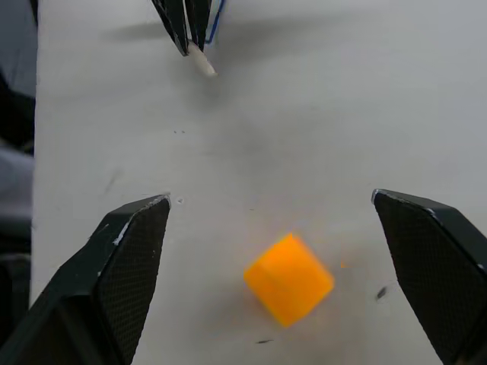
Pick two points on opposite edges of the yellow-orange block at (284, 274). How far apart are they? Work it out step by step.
Real size ≈ 2.8 cm
Edge pixels: (265, 252), (312, 307)
Size in pixels = sqrt((312 - 265)^2 + (307 - 252)^2) = 72 px
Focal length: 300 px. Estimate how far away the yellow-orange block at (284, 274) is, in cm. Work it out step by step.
Distance = focal length * real size / size in pixels = 300 * 2.8 / 72 = 11.7 cm
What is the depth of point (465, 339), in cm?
6.3
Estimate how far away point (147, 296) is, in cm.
8.0
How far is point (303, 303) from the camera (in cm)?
11.2
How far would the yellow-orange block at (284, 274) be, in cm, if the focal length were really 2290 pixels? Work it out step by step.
Distance = focal length * real size / size in pixels = 2290 * 2.8 / 72 = 89.1 cm
